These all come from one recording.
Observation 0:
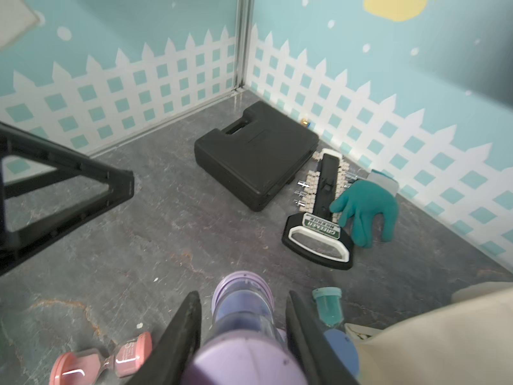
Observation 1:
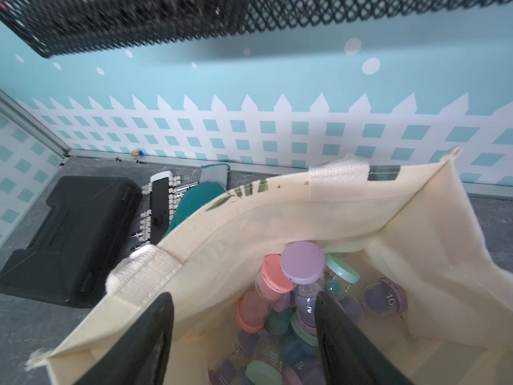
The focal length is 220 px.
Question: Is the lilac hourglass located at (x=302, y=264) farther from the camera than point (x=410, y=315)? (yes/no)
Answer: No.

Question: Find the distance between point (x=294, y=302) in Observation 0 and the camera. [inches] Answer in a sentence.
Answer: The distance between the lens and point (x=294, y=302) in Observation 0 is 3 in.

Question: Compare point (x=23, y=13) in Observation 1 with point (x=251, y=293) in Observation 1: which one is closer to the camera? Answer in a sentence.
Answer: In the comparison between point (x=23, y=13) in Observation 1 and point (x=251, y=293) in Observation 1, the closer to the camera is point (x=23, y=13) in Observation 1.

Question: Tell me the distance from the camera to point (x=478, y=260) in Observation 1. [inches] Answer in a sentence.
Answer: As far as I can tell, point (x=478, y=260) in Observation 1 is 5 in from the camera.

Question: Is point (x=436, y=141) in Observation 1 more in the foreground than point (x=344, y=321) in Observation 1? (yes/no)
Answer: No.

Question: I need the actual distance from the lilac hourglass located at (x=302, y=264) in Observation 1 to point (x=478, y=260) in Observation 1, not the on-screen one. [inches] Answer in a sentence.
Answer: distance from the lilac hourglass located at (x=302, y=264) in Observation 1 to point (x=478, y=260) in Observation 1 is roughly 5 in

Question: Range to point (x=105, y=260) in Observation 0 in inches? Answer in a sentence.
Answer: The estimated depth of point (x=105, y=260) in Observation 0 from the camera is 13 in.

